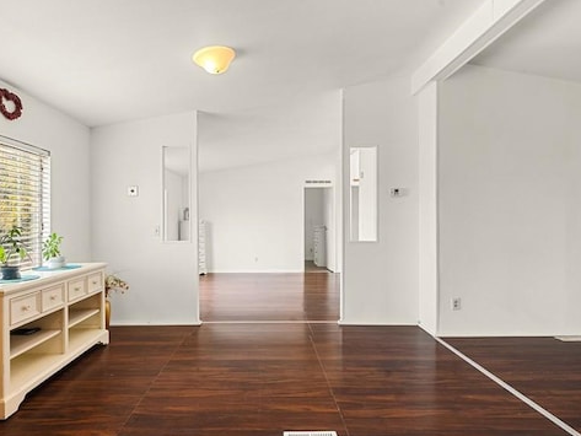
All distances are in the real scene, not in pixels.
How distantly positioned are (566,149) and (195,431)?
168 inches

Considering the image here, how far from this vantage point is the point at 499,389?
2.81m

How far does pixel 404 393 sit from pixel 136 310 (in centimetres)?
309

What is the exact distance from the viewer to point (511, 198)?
416 centimetres

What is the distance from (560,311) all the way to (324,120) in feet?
11.8

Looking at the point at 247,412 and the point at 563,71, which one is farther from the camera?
the point at 563,71

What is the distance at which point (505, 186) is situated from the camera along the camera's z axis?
164 inches

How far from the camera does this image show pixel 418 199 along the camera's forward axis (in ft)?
14.9

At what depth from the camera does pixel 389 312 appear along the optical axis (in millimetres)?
4518

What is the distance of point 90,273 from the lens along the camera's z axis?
348 cm

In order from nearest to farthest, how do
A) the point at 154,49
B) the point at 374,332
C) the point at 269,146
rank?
the point at 154,49 < the point at 374,332 < the point at 269,146

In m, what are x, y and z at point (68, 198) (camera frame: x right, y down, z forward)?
(-2.32, -0.20, 4.06)

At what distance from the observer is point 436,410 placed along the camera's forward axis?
2.49 meters

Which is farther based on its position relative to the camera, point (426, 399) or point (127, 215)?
point (127, 215)

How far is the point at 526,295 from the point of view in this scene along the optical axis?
4.13m

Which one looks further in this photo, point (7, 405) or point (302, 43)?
point (302, 43)

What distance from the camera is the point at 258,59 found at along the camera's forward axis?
3414mm

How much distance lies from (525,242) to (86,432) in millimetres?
4098

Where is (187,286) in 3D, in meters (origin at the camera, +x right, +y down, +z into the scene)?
(-1.19, 0.79, 4.53)

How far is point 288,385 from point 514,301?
2.60 metres

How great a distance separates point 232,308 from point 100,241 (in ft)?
6.19

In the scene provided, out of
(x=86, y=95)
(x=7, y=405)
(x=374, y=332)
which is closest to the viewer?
(x=7, y=405)

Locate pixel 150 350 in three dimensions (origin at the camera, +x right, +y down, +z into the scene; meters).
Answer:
(-1.27, 1.20, 3.56)
